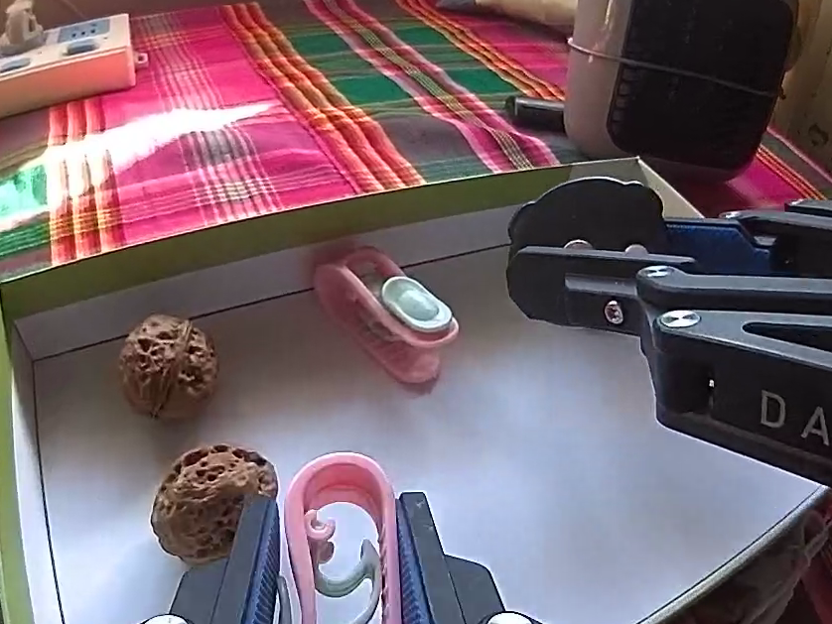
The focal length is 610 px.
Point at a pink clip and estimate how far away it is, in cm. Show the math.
Position in the image: (350, 285)
Edges: (330, 260), (439, 361)
Span in the image = √((439 − 330)² + (361 − 260)²) = 149 px
Actual span ≈ 4.6 cm
Distance from the camera = focal length × actual span / span in the image = 610 × 4.6 / 149 = 18.8 cm
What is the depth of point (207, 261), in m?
0.181
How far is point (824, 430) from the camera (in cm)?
6.2
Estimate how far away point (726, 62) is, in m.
0.217
